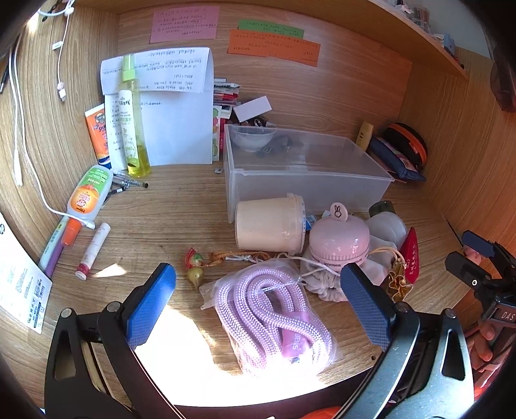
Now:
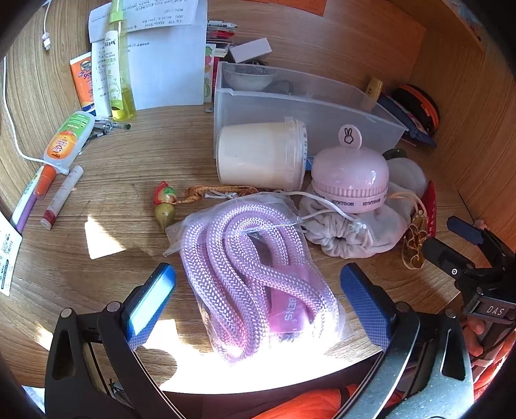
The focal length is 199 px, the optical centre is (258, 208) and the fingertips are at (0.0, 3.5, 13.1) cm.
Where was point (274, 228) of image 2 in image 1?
[282, 286]
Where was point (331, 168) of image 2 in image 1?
[323, 239]
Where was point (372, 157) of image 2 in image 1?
[356, 226]
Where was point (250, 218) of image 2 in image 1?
[264, 279]
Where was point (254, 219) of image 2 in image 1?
[267, 280]
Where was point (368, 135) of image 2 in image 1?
[357, 191]
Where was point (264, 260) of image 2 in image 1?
[276, 309]
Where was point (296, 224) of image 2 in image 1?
[298, 281]
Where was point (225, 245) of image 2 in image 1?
[248, 300]
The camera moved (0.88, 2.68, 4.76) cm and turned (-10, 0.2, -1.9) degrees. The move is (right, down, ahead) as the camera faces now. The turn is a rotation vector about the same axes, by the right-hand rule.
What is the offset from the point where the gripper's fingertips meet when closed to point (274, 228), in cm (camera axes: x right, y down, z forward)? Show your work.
In image 1: (282, 286)
Lens distortion: too large to triangulate
Depth ≈ 13.0 cm
Right of the camera = (x - centre x) · depth / focal length = (274 - 258) · 13.0 / 199 = 1.0 cm
Down from the camera = (y - centre y) · depth / focal length = (228 - 208) · 13.0 / 199 = 1.3 cm
From the fingertips = (right, down, depth) - fingertips = (1.0, 1.3, 13.0) - (0.0, 3.5, 13.1) = (1.0, -2.2, -0.1) cm
Between the fingers? no
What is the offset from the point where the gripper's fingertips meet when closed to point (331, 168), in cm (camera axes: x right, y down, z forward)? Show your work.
In image 1: (323, 239)
Lens distortion: too large to triangulate
Depth ≈ 12.3 cm
Right of the camera ≈ 4.8 cm
Down from the camera ≈ -2.7 cm
From the fingertips = (right, down, depth) - fingertips = (4.8, -2.7, 12.3) - (0.0, 3.5, 13.1) = (4.8, -6.2, -0.8) cm
Between the fingers? no
